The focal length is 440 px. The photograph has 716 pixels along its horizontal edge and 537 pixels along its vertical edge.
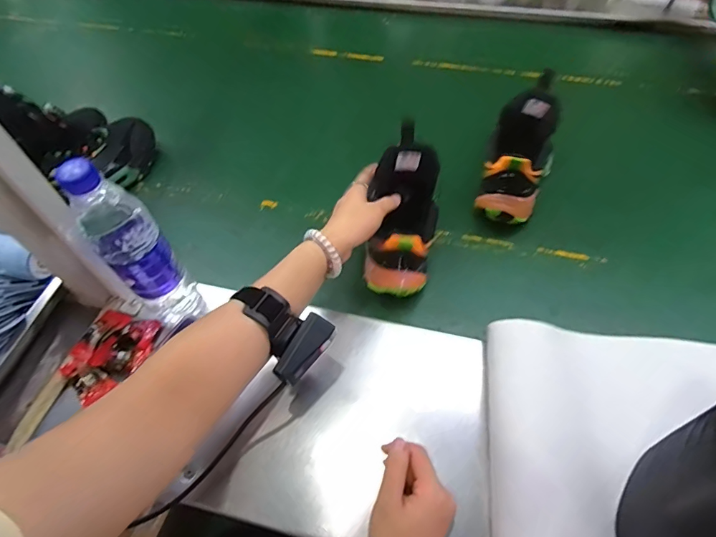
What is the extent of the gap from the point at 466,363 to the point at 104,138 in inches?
24.73

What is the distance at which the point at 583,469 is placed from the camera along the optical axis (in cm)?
38.9

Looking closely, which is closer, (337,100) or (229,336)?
(229,336)

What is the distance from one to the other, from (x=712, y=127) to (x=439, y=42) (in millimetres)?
548

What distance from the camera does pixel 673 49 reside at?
855mm

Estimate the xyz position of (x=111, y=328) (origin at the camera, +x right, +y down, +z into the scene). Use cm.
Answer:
(-29.2, 7.1, 51.8)

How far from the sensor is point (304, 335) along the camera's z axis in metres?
0.425

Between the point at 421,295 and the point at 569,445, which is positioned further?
the point at 421,295

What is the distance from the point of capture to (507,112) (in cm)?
59.8

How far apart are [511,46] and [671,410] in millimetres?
838

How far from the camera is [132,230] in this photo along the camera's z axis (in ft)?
1.506

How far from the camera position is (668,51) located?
2.804ft

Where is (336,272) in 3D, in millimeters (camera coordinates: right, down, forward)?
(-23, 4, 476)

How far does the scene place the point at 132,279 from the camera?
1.504 feet

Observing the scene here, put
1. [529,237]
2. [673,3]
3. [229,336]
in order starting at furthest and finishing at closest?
[673,3] > [529,237] > [229,336]

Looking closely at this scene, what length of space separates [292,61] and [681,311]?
2.708ft

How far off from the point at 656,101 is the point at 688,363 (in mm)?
562

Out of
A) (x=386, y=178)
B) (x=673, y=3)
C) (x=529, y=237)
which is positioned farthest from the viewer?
(x=673, y=3)

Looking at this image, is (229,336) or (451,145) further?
(451,145)

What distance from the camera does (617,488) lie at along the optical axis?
38.8cm

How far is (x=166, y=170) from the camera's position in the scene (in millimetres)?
733

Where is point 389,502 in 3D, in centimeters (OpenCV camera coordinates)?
(2.6, 19.5, 36.8)

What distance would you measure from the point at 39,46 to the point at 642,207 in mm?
1250
